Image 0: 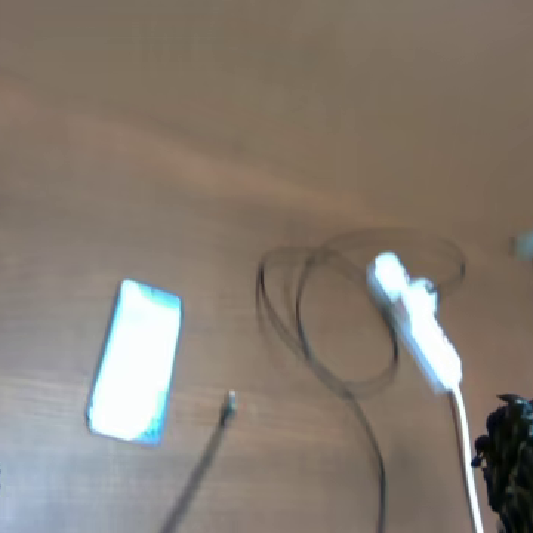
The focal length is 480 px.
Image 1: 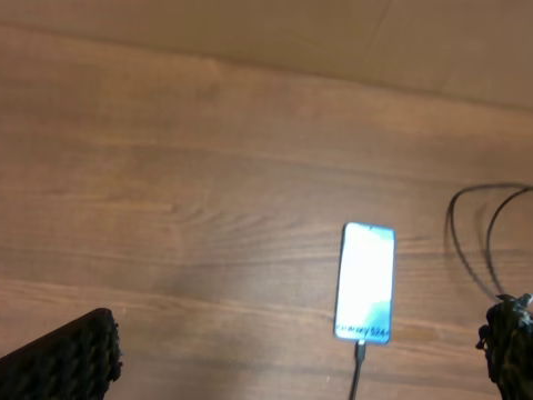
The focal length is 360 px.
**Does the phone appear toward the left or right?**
Right

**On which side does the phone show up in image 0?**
Left

